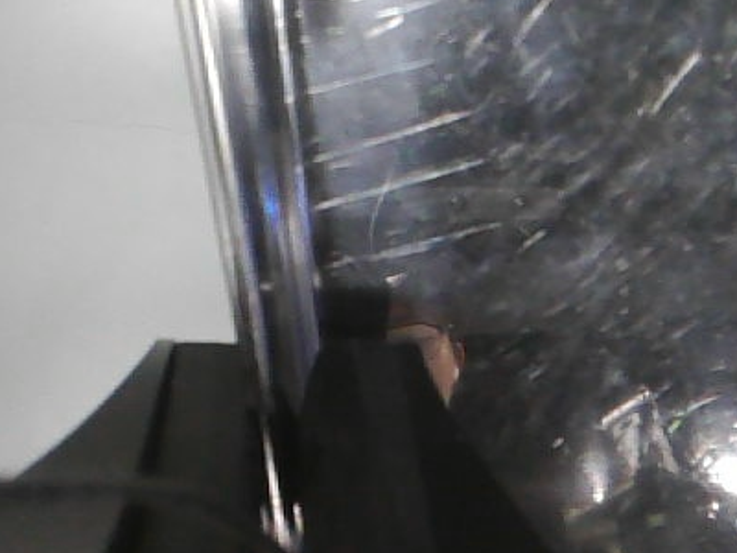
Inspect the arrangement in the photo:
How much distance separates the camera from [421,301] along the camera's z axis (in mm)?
140

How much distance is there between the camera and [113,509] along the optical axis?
0.249 ft

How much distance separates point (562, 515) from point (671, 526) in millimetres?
18

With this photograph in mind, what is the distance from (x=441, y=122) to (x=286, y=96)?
2.2 cm

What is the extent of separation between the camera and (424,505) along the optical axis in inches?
3.38

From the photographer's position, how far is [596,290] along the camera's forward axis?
0.145m

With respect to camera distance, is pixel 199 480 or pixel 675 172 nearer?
pixel 199 480

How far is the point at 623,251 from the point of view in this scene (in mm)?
143

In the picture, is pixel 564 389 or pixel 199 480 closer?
pixel 199 480

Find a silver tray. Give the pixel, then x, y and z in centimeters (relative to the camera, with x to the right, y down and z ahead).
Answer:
[586,179], at (3.2, -1.4, 13.7)

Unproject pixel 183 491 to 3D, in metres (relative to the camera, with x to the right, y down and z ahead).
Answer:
(-0.017, 0.020, 0.086)

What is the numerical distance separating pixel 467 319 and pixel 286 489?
0.044 meters

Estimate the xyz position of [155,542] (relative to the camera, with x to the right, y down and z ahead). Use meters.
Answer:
(-0.019, 0.023, 0.081)

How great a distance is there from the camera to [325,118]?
5.05 inches

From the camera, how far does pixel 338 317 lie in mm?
138

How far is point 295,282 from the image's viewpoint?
0.421 ft

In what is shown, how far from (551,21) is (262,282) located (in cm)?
5.3
